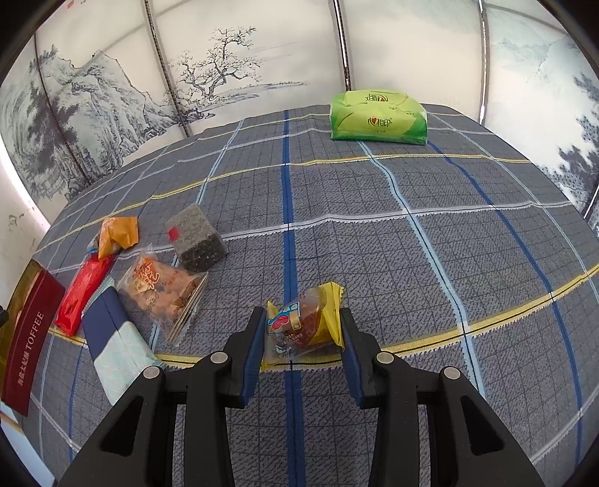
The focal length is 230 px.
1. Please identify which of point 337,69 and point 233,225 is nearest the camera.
point 233,225
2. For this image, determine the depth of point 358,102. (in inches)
10.2 in
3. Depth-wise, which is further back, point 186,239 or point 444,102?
point 444,102
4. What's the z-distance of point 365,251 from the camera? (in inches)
6.3 in
